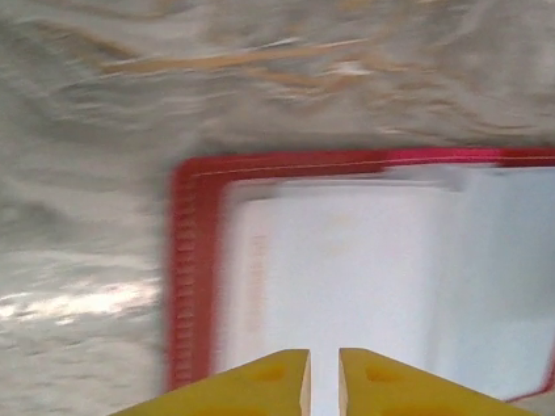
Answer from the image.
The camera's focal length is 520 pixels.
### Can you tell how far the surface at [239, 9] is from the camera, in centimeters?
11.4 cm.

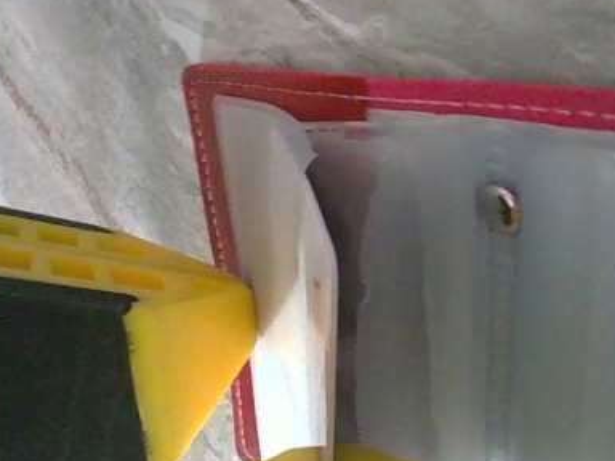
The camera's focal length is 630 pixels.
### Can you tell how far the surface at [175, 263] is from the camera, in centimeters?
13.5 cm.

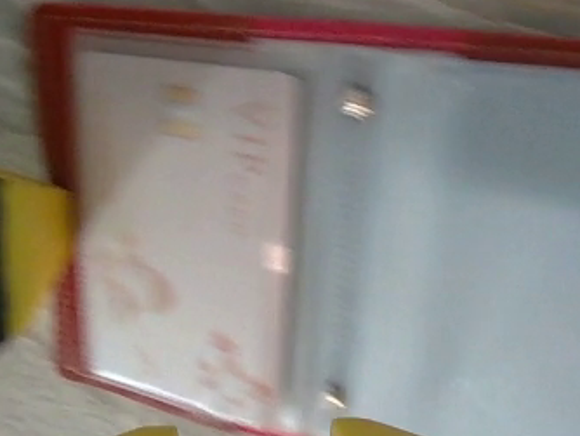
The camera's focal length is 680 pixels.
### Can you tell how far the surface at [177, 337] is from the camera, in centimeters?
17.3 cm.

